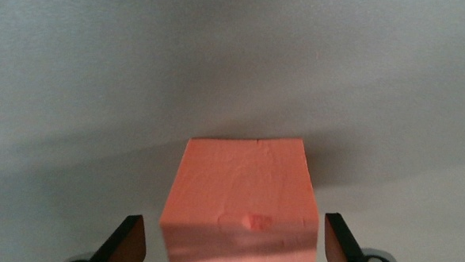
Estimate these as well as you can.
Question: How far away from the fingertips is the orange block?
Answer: roughly 4.7 cm

